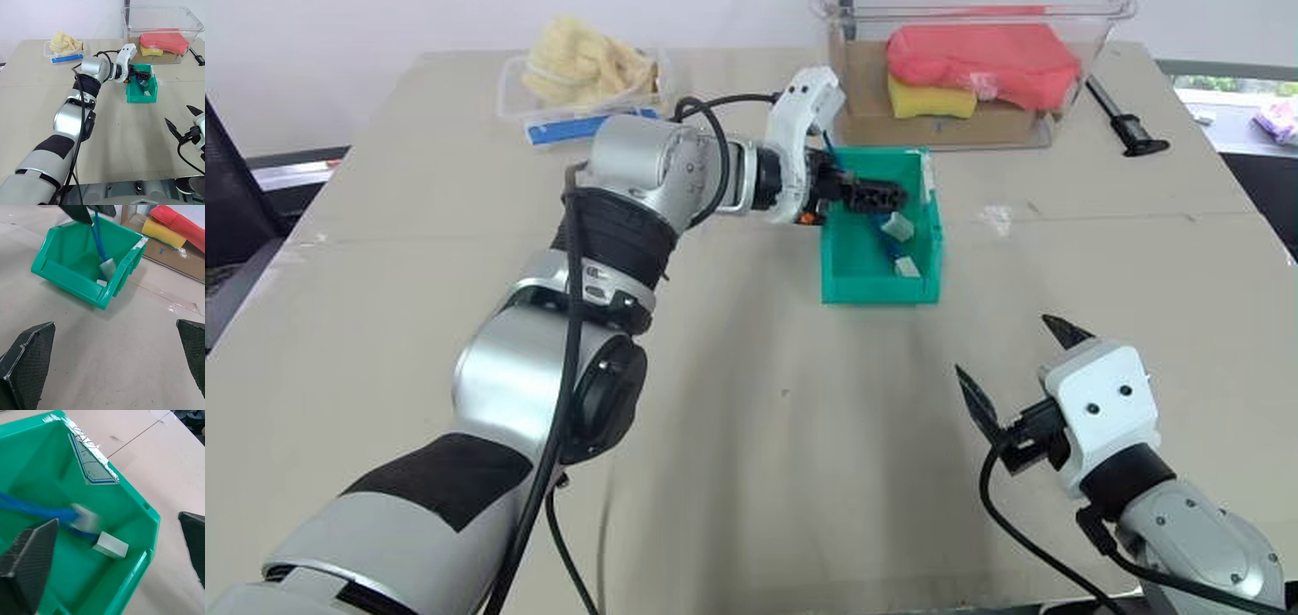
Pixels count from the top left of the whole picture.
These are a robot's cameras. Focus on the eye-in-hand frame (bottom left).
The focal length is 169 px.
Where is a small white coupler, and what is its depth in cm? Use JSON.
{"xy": [109, 546], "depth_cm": 19.5}
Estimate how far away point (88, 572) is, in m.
0.194
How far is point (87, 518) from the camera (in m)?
0.208
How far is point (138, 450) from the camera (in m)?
0.344
